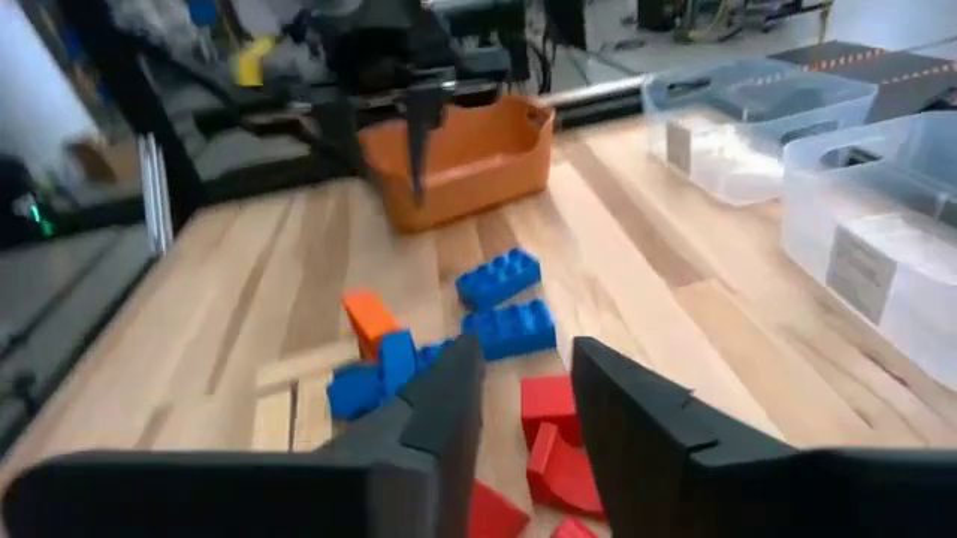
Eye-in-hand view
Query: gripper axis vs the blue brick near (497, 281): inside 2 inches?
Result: no
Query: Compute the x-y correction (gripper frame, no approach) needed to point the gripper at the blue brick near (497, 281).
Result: left 0.5 centimetres and down 8.5 centimetres
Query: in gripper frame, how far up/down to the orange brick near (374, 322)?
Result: down 9.9 centimetres
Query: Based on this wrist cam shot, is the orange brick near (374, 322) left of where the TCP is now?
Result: yes
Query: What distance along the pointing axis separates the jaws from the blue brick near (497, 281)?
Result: ~26.3 centimetres
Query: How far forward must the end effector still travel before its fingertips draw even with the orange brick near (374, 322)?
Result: ~21.9 centimetres
